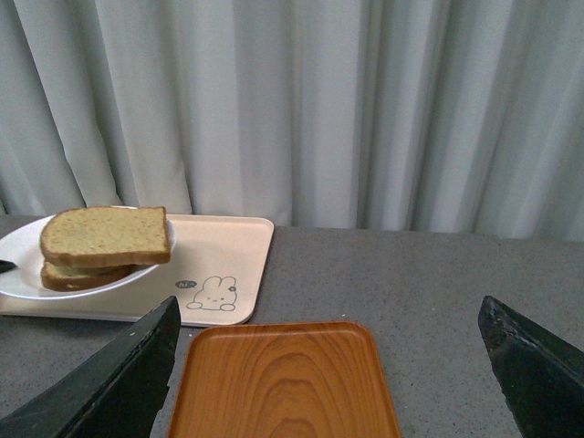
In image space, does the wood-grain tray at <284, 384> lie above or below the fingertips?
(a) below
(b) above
a
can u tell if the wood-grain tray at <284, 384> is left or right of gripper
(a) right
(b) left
b
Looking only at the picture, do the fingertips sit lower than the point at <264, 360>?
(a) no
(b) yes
a
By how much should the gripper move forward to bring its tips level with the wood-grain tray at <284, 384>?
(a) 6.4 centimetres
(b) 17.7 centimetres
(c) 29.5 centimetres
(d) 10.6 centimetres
b
